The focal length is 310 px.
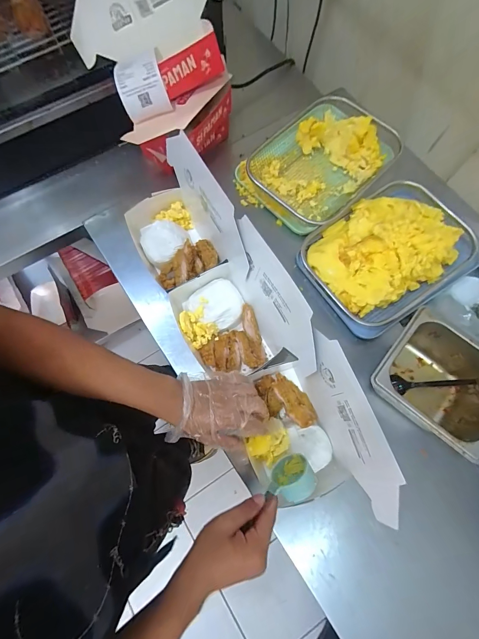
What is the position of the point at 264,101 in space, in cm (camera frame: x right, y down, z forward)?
(6.6, -56.4, 79.3)

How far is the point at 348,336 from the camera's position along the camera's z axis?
56.8cm

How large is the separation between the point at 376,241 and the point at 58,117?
64.3cm

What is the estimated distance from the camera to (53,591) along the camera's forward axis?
0.760ft

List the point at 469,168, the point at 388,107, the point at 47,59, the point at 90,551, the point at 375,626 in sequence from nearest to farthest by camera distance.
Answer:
the point at 90,551, the point at 375,626, the point at 47,59, the point at 469,168, the point at 388,107

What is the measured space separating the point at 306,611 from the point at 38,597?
1.22 m

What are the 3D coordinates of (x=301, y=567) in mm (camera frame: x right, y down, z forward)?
(89, 358, 441)

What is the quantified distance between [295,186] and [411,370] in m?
0.41

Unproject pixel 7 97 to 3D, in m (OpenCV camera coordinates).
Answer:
(-0.445, -0.426, 0.587)

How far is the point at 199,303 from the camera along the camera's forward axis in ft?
1.76

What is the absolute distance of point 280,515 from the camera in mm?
481

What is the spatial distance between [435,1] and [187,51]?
0.55 m

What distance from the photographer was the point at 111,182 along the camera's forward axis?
2.216 ft

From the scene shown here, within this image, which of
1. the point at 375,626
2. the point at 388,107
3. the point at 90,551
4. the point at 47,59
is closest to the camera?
the point at 90,551

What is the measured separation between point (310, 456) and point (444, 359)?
0.29m

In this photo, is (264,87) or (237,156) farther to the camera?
(264,87)

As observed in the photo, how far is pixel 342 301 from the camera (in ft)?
1.74

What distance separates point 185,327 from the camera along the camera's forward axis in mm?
514

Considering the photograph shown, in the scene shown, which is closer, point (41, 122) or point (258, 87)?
point (41, 122)

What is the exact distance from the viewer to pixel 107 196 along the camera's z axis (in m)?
0.65

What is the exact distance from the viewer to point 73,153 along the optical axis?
0.67 metres

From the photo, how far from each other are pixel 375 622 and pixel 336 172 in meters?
0.79
